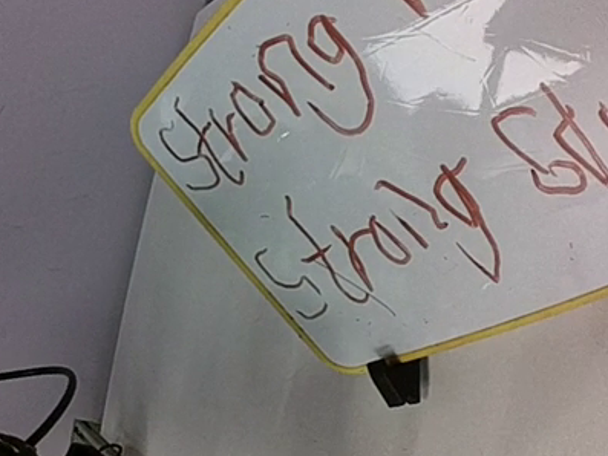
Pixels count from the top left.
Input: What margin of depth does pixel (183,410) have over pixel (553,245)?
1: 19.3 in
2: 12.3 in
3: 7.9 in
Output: 2: 12.3 in
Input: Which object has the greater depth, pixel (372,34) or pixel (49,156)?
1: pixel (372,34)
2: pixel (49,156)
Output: 2: pixel (49,156)
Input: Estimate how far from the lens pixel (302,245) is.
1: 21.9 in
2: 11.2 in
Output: 2: 11.2 in
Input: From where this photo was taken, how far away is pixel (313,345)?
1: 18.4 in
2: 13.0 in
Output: 2: 13.0 in
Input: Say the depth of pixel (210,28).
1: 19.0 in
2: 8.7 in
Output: 2: 8.7 in
